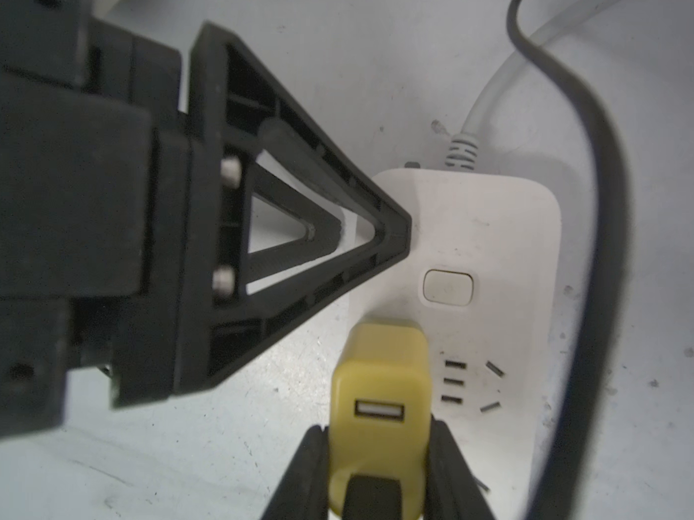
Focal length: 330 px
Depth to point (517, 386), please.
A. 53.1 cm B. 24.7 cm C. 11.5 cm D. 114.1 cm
C.
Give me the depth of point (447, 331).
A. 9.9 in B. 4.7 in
B.
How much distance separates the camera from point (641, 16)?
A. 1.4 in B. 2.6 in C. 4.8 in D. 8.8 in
C.
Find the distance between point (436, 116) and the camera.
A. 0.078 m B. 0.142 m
B.
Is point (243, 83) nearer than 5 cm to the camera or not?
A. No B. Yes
A.
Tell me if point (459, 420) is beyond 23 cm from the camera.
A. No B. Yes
A.
